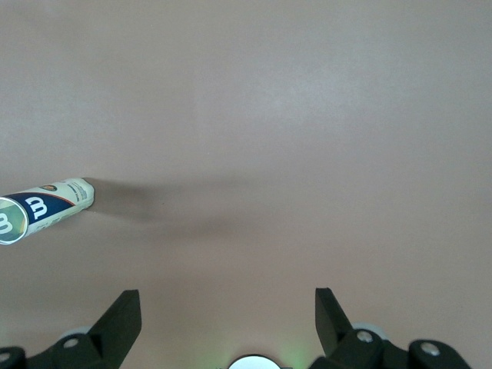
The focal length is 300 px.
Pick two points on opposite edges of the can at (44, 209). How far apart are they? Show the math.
Physical size ~ 7.1 cm
Endpoints: (39, 187), (49, 225)
Size in pixels = sqrt((49 - 39)**2 + (225 - 187)**2) = 39 px
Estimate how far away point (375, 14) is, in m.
0.572
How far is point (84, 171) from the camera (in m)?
0.651
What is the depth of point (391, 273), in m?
0.666
